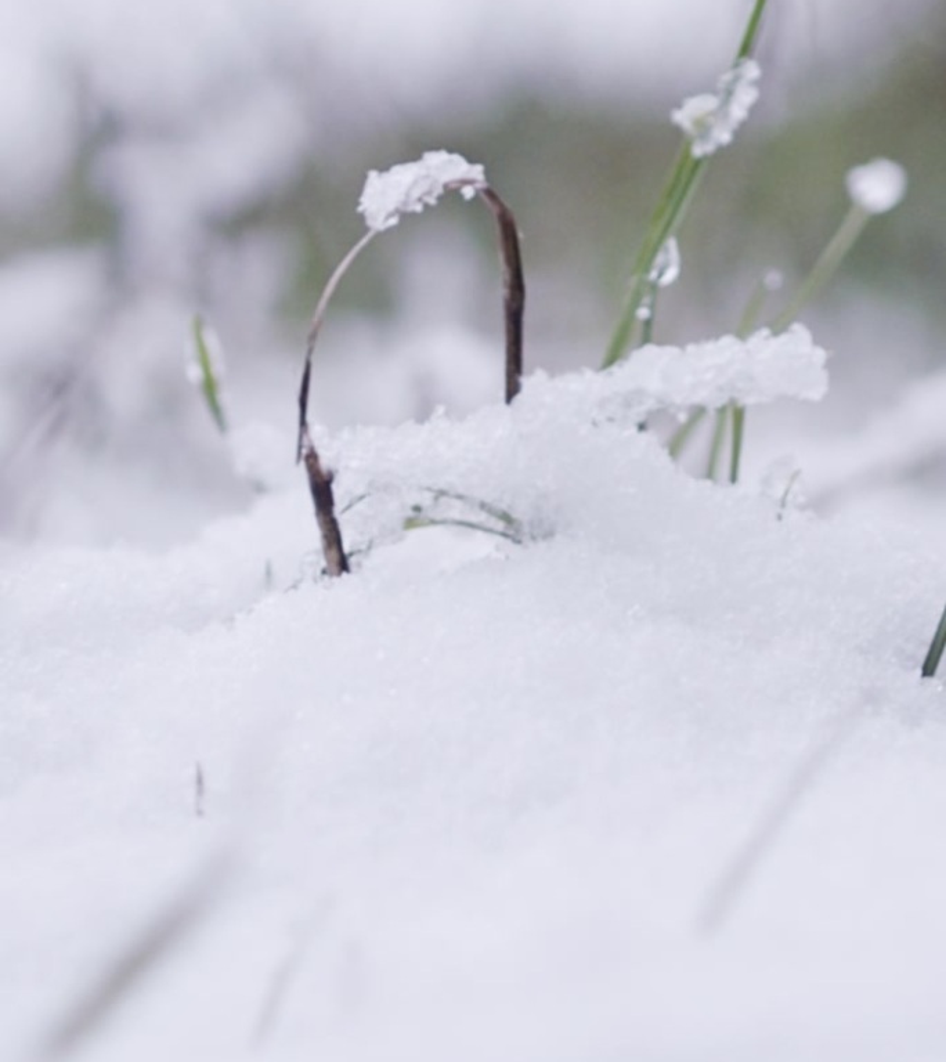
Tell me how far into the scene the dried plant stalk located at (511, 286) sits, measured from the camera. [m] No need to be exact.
Approximately 0.30 m.
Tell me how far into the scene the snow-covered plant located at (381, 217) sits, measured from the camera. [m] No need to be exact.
Approximately 0.29 m.
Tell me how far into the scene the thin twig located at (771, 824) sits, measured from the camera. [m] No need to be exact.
Approximately 0.23 m.
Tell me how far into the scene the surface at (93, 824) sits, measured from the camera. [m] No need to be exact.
Approximately 0.25 m.
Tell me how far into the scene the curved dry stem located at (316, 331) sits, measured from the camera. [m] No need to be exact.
Approximately 0.29 m.
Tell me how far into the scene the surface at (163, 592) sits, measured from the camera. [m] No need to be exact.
Approximately 0.31 m.
